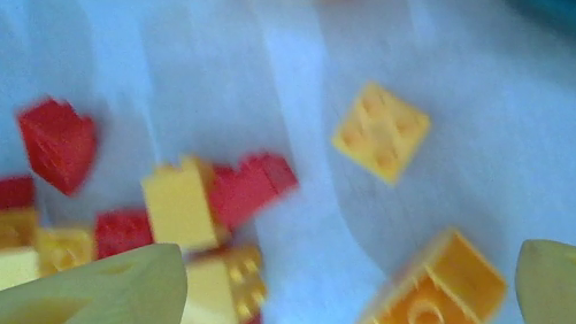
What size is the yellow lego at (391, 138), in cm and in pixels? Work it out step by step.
Physical size ≈ 3.1 cm
Edge pixels: (351, 112), (414, 153)
Apparent size = √((414 - 351)² + (153 - 112)²) = 75 px
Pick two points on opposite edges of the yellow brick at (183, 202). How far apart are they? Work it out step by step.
Physical size ≈ 3.9 cm
Edge pixels: (174, 167), (195, 248)
Apparent size = √((195 - 174)² + (248 - 167)²) = 84 px
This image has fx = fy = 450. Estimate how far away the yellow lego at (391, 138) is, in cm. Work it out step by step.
Depth = focal length × physical size / apparent size = 450 × 3.1 / 75 = 18.6 cm
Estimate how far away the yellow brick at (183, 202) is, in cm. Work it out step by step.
Depth = focal length × physical size / apparent size = 450 × 3.9 / 84 = 20.9 cm
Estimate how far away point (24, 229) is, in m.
0.239
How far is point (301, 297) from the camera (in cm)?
23.1
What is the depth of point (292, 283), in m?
0.232
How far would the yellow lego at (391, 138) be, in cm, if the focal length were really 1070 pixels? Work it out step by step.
Depth = focal length × physical size / apparent size = 1070 × 3.1 / 75 = 44.2 cm
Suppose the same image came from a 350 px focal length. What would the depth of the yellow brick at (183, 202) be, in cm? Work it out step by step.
Depth = focal length × physical size / apparent size = 350 × 3.9 / 84 = 16.2 cm
